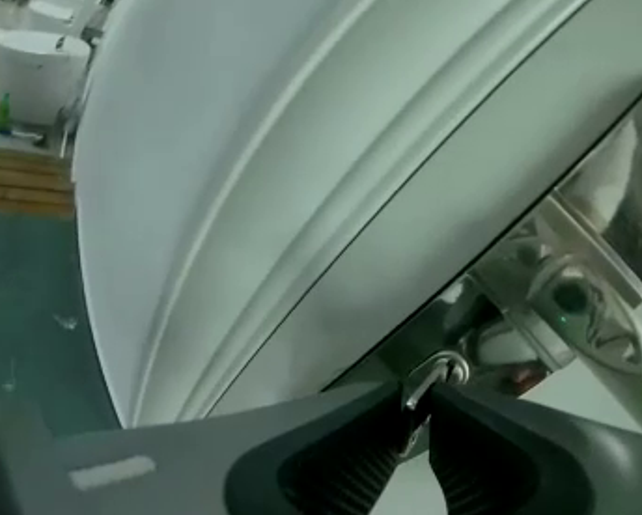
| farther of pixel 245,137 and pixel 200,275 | Pixel 200,275 |
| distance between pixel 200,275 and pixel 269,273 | 9 centimetres |
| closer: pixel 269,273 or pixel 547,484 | Pixel 547,484 |
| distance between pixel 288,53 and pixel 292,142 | 9 centimetres |
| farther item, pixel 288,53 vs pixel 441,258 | Pixel 288,53 |
